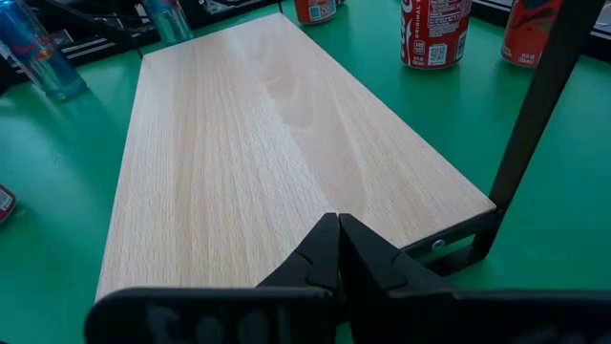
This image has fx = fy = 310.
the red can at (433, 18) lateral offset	Right: 106 millimetres
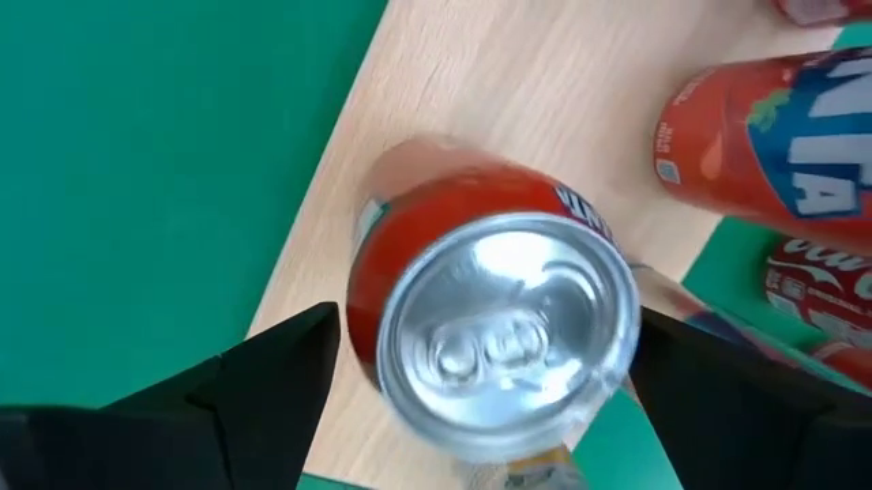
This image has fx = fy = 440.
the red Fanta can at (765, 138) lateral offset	Right: 97 millimetres
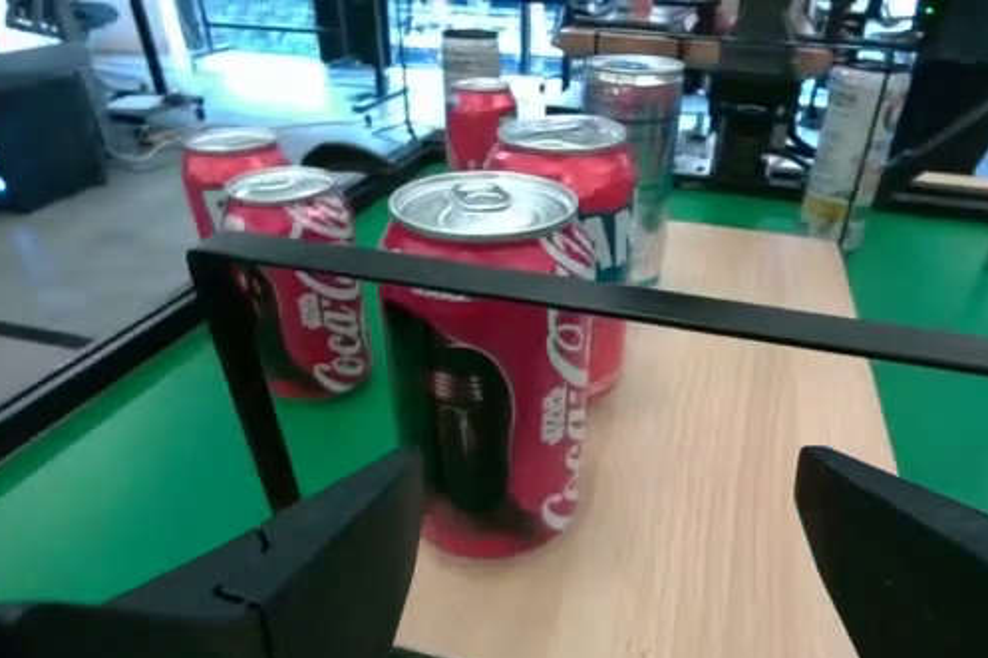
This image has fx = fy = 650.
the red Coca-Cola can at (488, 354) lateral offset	Left: 28 millimetres
